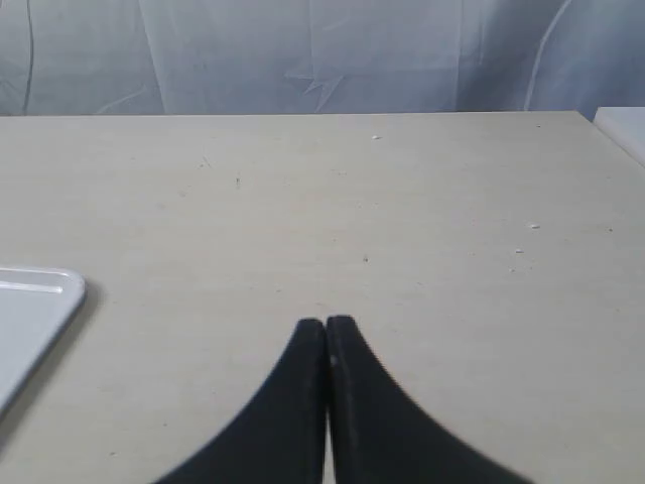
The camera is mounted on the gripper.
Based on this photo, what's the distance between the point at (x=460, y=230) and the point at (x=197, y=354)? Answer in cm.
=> 25.5
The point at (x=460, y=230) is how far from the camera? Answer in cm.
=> 45.5
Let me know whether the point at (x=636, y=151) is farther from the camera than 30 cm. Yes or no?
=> yes
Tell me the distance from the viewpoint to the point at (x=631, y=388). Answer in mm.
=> 313
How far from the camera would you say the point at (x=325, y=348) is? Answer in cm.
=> 9.9
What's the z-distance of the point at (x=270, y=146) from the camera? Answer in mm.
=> 605
